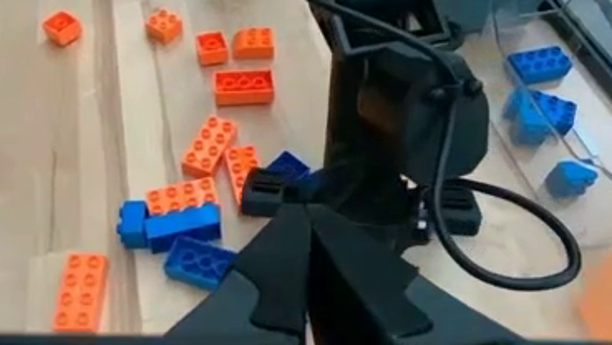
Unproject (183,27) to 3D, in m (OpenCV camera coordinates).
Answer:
(-0.151, -0.178, 0.640)

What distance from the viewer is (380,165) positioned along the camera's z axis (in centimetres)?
39.3

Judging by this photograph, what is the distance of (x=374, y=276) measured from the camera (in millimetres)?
76

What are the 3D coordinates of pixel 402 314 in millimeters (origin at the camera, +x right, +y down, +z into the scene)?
(11, 16, 66)

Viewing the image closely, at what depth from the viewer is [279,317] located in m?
0.06

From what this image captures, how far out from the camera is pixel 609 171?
56.6 centimetres

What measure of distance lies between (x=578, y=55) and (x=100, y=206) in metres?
0.56

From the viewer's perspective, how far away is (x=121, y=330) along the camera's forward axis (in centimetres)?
44.1

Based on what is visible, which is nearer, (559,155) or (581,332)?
(581,332)

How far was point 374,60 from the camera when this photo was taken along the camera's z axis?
35.0 centimetres

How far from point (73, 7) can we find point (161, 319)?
422mm

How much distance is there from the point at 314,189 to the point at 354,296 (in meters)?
0.35

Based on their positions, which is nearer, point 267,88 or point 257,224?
point 257,224

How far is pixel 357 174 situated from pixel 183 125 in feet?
0.78

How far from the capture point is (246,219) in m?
0.50

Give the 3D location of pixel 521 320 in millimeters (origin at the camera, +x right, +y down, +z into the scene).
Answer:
(177, 122, 475)

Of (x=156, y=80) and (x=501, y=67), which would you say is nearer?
(x=156, y=80)

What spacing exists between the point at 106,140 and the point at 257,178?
0.18 metres

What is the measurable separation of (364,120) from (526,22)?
41.2cm

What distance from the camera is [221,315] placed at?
63mm

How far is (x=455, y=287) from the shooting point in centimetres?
48.7

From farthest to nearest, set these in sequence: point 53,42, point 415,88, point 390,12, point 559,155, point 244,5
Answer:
point 244,5, point 53,42, point 559,155, point 390,12, point 415,88

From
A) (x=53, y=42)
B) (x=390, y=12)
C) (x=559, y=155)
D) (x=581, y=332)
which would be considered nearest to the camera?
(x=390, y=12)
